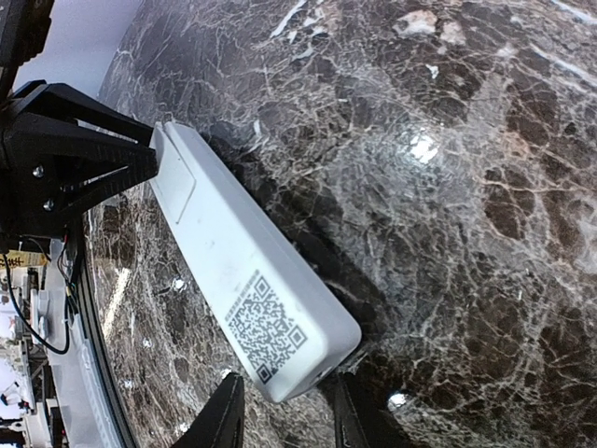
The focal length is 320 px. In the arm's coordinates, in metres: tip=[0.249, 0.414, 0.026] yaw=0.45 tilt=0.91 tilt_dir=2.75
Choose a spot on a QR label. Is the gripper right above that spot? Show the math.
QR label: at (268, 335)
Where the gripper would land: (290, 387)
Gap right in the image ≈ -0.002 m
Gap up in the image ≈ 0.018 m
Image right, in the arm's axes = (cos(yaw), sin(yaw)) = (cos(0.45), sin(0.45)) = (0.900, 0.435)
Image up, in the arm's axes = (-sin(yaw), cos(yaw)) = (-0.435, 0.900)
Move = gap right × image right + gap up × image up = -0.002 × (0.900, 0.435) + 0.018 × (-0.435, 0.900) = (-0.010, 0.015) m
Target = tip + move = (0.249, 0.414) + (-0.010, 0.015) = (0.239, 0.429) m
Distance to move = √((-0.010)² + 0.015²) = 0.018 m
Lined up (within 0.02 m)? 0.018 < 0.02, so yes
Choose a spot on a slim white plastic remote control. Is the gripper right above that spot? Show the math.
Slim white plastic remote control: at (286, 327)
Where the gripper would land: (290, 387)
Gap right in the image ≈ 0.006 m
Gap up in the image ≈ 0.022 m
Image right, in the arm's axes = (cos(yaw), sin(yaw)) = (cos(0.45), sin(0.45)) = (0.900, 0.435)
Image up, in the arm's axes = (-sin(yaw), cos(yaw)) = (-0.435, 0.900)
Move = gap right × image right + gap up × image up = 0.006 × (0.900, 0.435) + 0.022 × (-0.435, 0.900) = (-0.004, 0.022) m
Target = tip + move = (0.249, 0.414) + (-0.004, 0.022) = (0.245, 0.436) m
Distance to move = √((-0.004)² + 0.022²) = 0.022 m
Lined up (within 0.02 m)? 0.022 ≥ 0.02, so no
